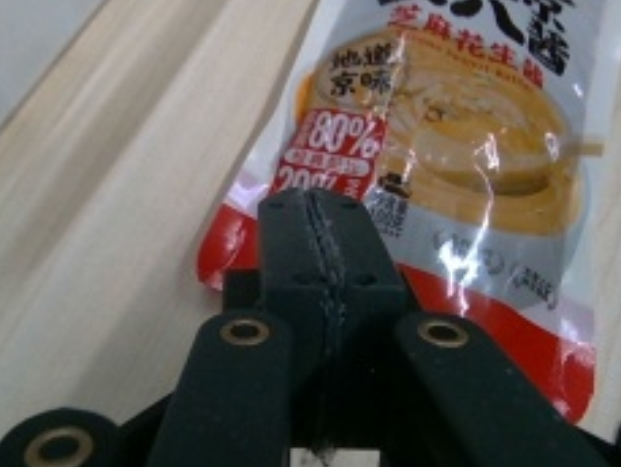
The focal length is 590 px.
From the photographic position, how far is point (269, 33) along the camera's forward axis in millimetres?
173

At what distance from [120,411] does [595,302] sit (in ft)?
0.394

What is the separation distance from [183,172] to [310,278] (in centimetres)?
8.5

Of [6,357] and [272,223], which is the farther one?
[6,357]

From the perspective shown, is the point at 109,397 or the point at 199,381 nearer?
the point at 199,381

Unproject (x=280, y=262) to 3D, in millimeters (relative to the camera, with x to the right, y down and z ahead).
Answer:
(-4, 4, 78)

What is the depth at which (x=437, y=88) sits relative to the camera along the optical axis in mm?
151

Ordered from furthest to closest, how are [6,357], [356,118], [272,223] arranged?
[356,118], [6,357], [272,223]

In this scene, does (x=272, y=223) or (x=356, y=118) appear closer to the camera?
(x=272, y=223)

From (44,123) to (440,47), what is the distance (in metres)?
0.107

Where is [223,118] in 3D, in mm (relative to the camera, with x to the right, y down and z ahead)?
(-24, -32, 159)

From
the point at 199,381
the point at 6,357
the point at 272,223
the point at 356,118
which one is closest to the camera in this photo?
the point at 199,381

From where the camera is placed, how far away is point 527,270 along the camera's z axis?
0.464 feet

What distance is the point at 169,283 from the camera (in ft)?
0.457

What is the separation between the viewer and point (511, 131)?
0.152 meters

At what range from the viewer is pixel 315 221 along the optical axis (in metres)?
0.088

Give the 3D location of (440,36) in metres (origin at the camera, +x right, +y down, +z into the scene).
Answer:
(0.035, -0.053, 0.159)

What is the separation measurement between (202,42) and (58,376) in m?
0.099

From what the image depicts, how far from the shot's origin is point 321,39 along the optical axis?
6.42 inches

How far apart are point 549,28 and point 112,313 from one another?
145 millimetres

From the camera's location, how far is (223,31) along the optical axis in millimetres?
170

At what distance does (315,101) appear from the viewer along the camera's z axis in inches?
5.97
